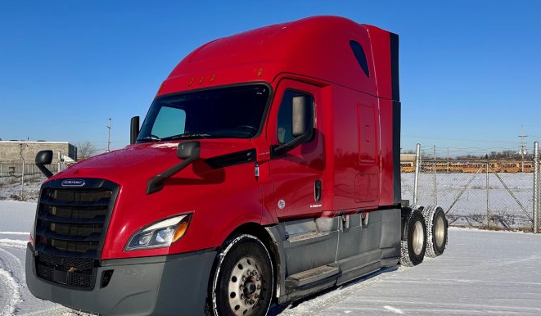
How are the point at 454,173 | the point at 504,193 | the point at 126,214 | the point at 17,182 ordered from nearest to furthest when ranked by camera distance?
the point at 126,214 → the point at 504,193 → the point at 17,182 → the point at 454,173

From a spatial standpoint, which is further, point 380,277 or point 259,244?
point 380,277

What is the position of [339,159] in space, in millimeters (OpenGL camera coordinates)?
(867, -16, -5994)

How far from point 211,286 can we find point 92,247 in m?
1.06

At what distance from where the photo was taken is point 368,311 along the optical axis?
521 cm

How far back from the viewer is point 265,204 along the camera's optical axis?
476cm

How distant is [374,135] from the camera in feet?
23.1

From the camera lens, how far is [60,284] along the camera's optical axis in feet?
13.2

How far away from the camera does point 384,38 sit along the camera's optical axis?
7728 mm

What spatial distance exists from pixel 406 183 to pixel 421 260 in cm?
2280

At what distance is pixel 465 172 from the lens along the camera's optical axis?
142 feet

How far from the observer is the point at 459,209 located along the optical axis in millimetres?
18169

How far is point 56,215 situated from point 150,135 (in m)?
1.67

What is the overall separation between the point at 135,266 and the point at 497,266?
653 centimetres

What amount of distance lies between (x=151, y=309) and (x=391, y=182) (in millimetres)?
4829

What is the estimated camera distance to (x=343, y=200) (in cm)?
605

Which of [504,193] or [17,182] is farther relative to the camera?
[17,182]

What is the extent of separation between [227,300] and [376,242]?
132 inches

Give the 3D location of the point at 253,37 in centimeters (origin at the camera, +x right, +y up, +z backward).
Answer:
(-22, 152, -595)

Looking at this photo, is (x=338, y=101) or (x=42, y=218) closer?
(x=42, y=218)

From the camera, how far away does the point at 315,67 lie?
5.80m

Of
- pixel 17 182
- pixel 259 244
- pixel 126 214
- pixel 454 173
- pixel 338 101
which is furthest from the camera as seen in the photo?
pixel 454 173

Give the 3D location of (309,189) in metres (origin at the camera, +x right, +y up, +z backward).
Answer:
(0.45, -0.36, -5.47)
